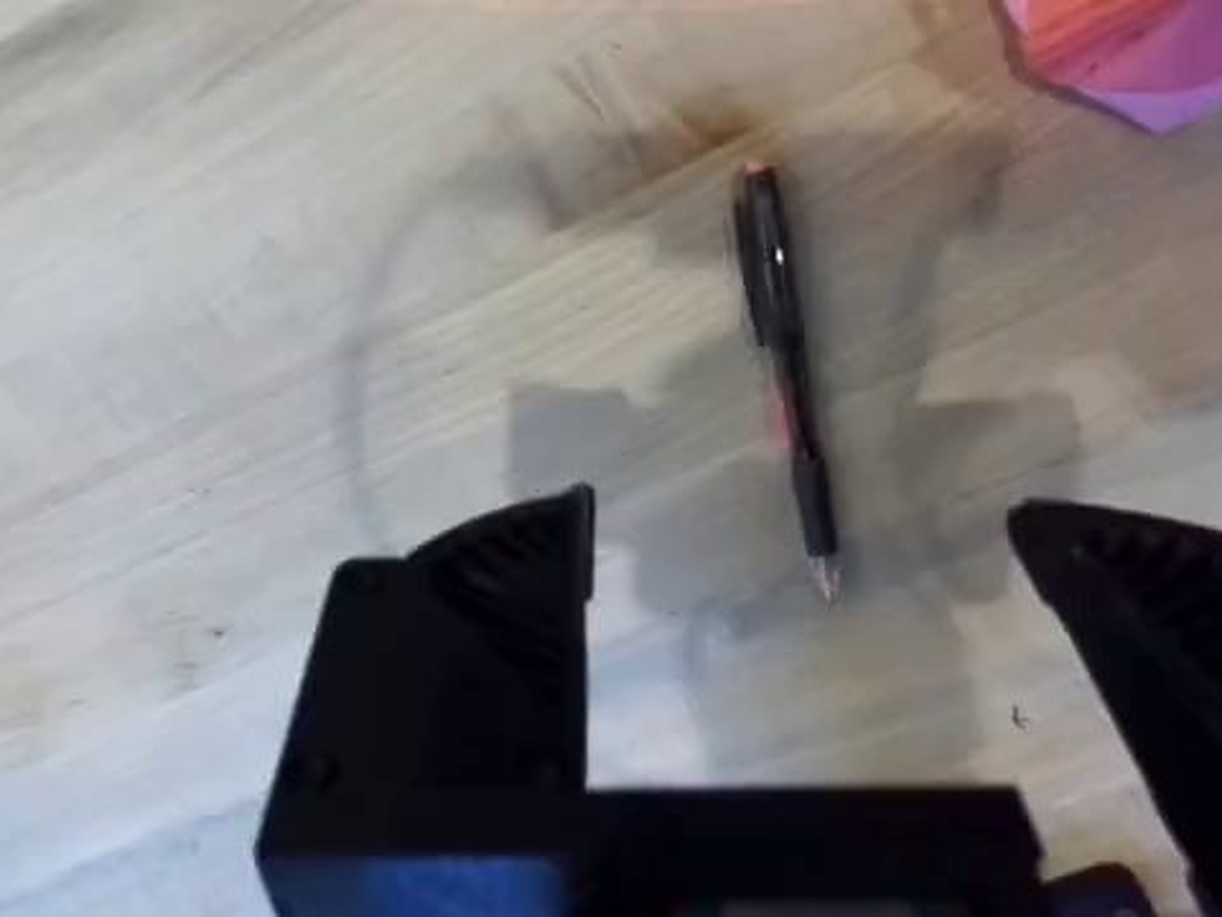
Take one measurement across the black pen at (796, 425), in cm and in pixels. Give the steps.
Physical span ≈ 14.7 cm
Edges: (748, 167), (829, 600)
Span in the image = √((829 − 748)² + (600 − 167)²) = 441 px
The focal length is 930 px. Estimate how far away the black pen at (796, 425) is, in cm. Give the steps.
Distance = focal length × physical span ÷ span in the image = 930 × 14.7 ÷ 441 = 31.0 cm
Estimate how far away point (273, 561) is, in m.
0.335
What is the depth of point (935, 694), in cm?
32.4
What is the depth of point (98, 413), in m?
0.332
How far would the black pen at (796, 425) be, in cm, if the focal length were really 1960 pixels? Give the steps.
Distance = focal length × physical span ÷ span in the image = 1960 × 14.7 ÷ 441 = 65.3 cm
